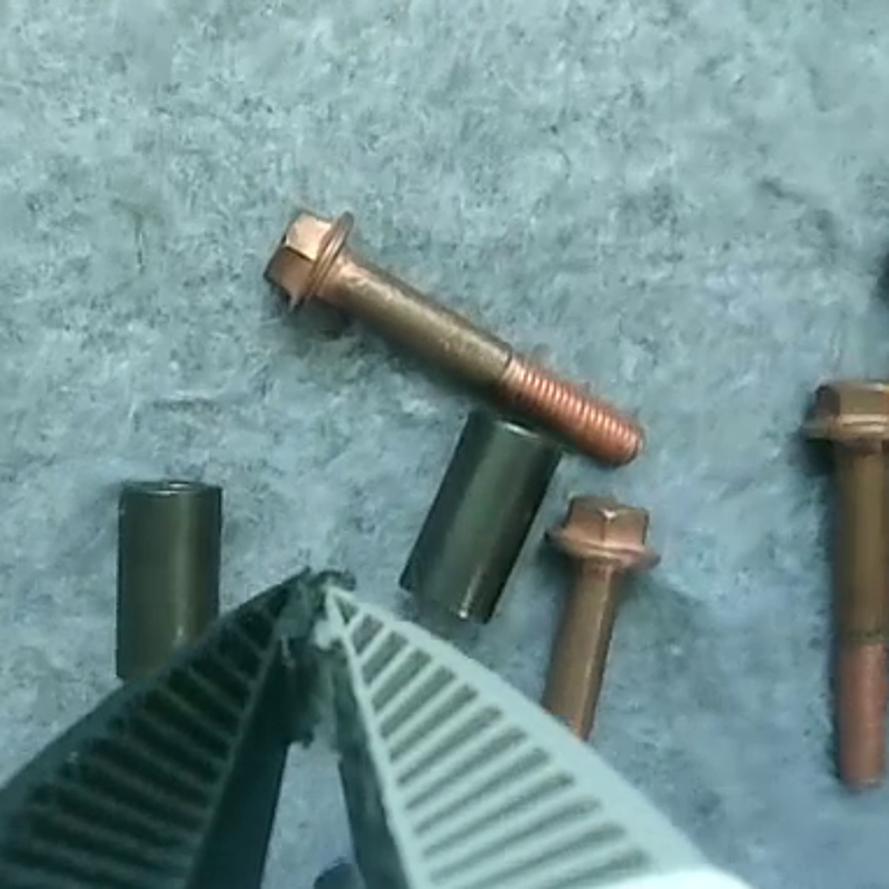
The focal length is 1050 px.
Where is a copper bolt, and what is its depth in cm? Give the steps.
Pixel: (864, 417)
Opposite edges: (863, 382), (863, 787)
Apparent size = 787 - 382 = 405 px
Physical size ~ 7.6 cm
Depth = focal length * physical size / apparent size = 1050 * 7.6 / 405 = 19.7 cm
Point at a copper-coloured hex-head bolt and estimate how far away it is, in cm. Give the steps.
Pixel: (313, 266)
Opposite edges: (283, 240), (617, 410)
Apparent size = sqrt((617 - 283)**2 + (410 - 240)**2) = 375 px
Physical size ~ 6.9 cm
Depth = focal length * physical size / apparent size = 1050 * 6.9 / 375 = 19.3 cm
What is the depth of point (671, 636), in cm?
20.0
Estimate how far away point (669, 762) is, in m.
0.200
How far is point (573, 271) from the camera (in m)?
0.199
